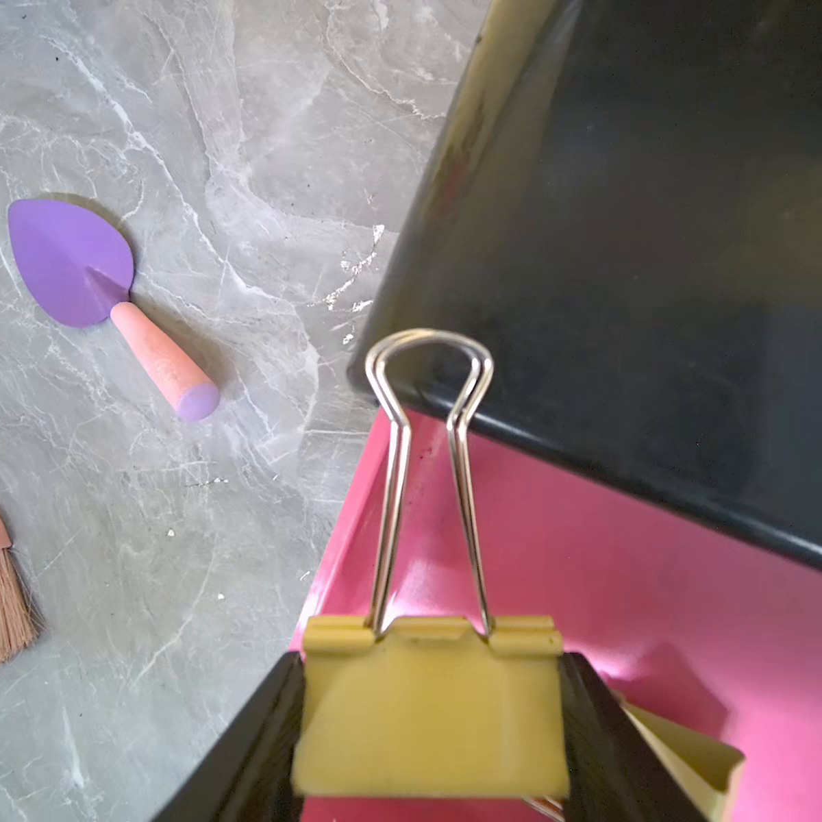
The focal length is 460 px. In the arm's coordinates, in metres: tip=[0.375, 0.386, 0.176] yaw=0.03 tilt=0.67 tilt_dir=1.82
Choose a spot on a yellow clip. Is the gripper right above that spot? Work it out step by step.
Yellow clip: at (430, 698)
Where the gripper would land: (427, 676)
Offset right in the image ≈ 0.003 m
Offset up in the image ≈ -0.001 m
Image right, in the arm's axes = (cos(yaw), sin(yaw)) = (cos(0.03), sin(0.03)) = (1.000, 0.030)
Image up, in the arm's axes = (-sin(yaw), cos(yaw)) = (-0.030, 1.000)
Move = offset right × image right + offset up × image up = 0.003 × (1.000, 0.030) + (-0.001) × (-0.030, 1.000) = (0.003, -0.001) m
Target = tip + move = (0.375, 0.386) + (0.003, -0.001) = (0.378, 0.385) m
Length of the move = √(0.003² + (-0.001)²) = 0.003 m
Lined up (within 0.02 m)? 0.003 < 0.02, so yes
